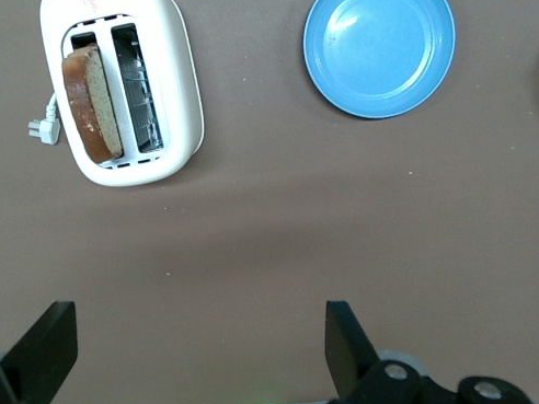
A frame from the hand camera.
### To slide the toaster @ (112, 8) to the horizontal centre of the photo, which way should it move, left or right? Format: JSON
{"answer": "right"}

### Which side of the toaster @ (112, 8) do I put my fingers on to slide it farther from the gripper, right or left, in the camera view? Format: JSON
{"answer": "right"}

